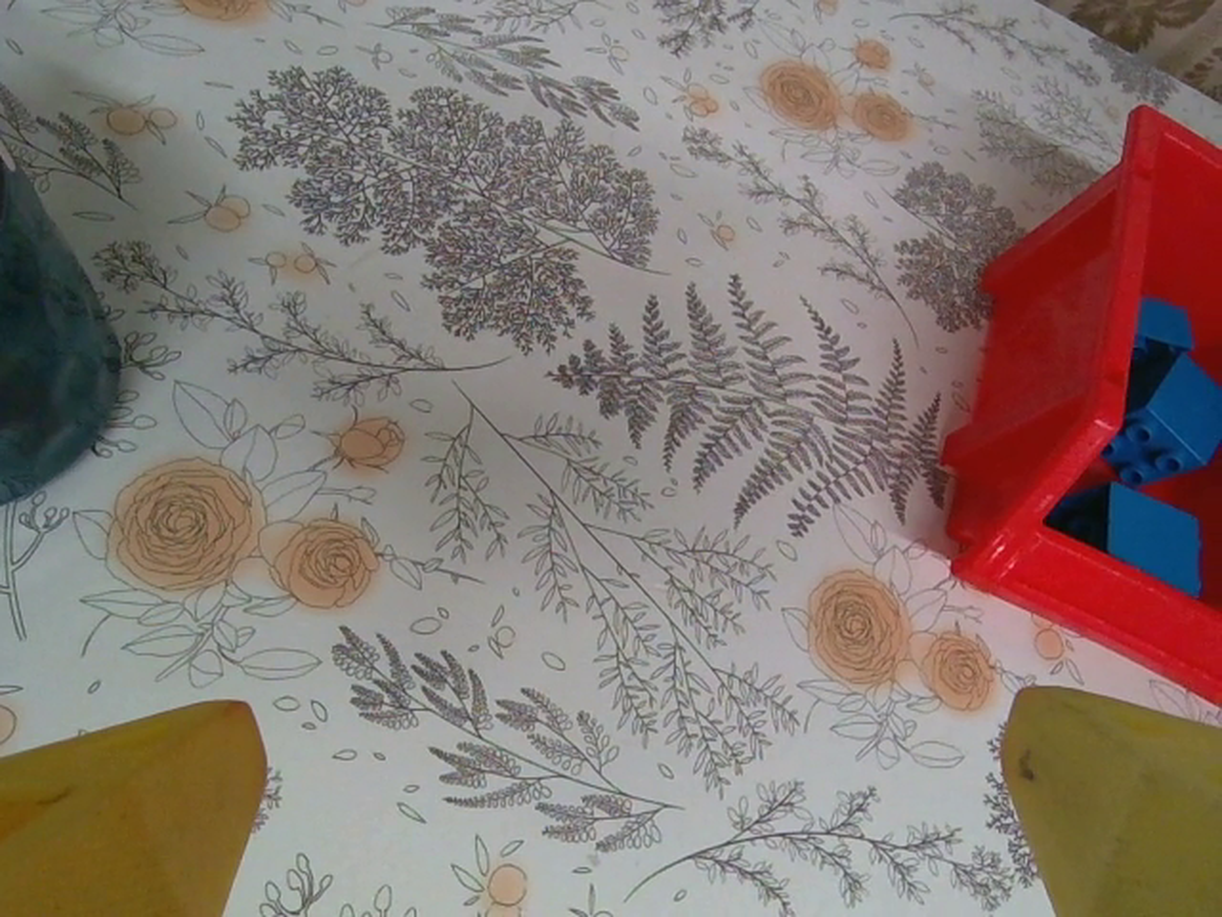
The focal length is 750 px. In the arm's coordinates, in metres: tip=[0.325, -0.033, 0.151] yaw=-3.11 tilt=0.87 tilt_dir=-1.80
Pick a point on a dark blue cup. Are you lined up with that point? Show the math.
Dark blue cup: pixel (58, 339)
Where the gripper would land, going straight down: (495, 749)
Gap right in the picture ≈ -0.114 m
Gap up in the picture ≈ 0.091 m
Picture right, in the arm's axes = (cos(yaw), sin(yaw)) = (cos(-3.11), sin(-3.11)) = (-1.000, -0.032)
Picture up, in the arm's axes = (-sin(yaw), cos(yaw)) = (0.032, -1.000)
Move = gap right × picture right + gap up × picture up = -0.114 × (-1.000, -0.032) + 0.091 × (0.032, -1.000) = (0.117, -0.087) m
New position = tip + move = (0.325, -0.033) + (0.117, -0.087) = (0.442, -0.120) m
Length of the move = √(0.117² + (-0.087)²) = 0.146 m
Lined up (within 0.02 m)? 0.146 ≥ 0.02, so no
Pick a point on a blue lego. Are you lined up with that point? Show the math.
Blue lego: pixel (1117, 520)
Where the gripper would land, going straight down: (495, 749)
Gap right in the picture ≈ 0.210 m
Gap up in the picture ≈ 0.072 m
Picture right, in the arm's axes = (cos(yaw), sin(yaw)) = (cos(-3.11), sin(-3.11)) = (-1.000, -0.032)
Picture up, in the arm's axes = (-sin(yaw), cos(yaw)) = (0.032, -1.000)
Move = gap right × picture right + gap up × picture up = 0.210 × (-1.000, -0.032) + 0.072 × (0.032, -1.000) = (-0.208, -0.079) m
New position = tip + move = (0.325, -0.033) + (-0.208, -0.079) = (0.117, -0.112) m
Length of the move = √((-0.208)² + (-0.079)²) = 0.222 m
Lined up (within 0.02 m)? 0.222 ≥ 0.02, so no
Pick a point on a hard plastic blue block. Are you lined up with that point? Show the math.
Hard plastic blue block: pixel (1169, 434)
Where the gripper would land, going straight down: (495, 749)
Gap right in the picture ≈ 0.247 m
Gap up in the picture ≈ 0.109 m
Picture right, in the arm's axes = (cos(yaw), sin(yaw)) = (cos(-3.11), sin(-3.11)) = (-1.000, -0.032)
Picture up, in the arm's axes = (-sin(yaw), cos(yaw)) = (0.032, -1.000)
Move = gap right × picture right + gap up × picture up = 0.247 × (-1.000, -0.032) + 0.109 × (0.032, -1.000) = (-0.244, -0.117) m
New position = tip + move = (0.325, -0.033) + (-0.244, -0.117) = (0.081, -0.150) m
Length of the move = √((-0.244)² + (-0.117)²) = 0.271 m
Lined up (within 0.02 m)? 0.271 ≥ 0.02, so no
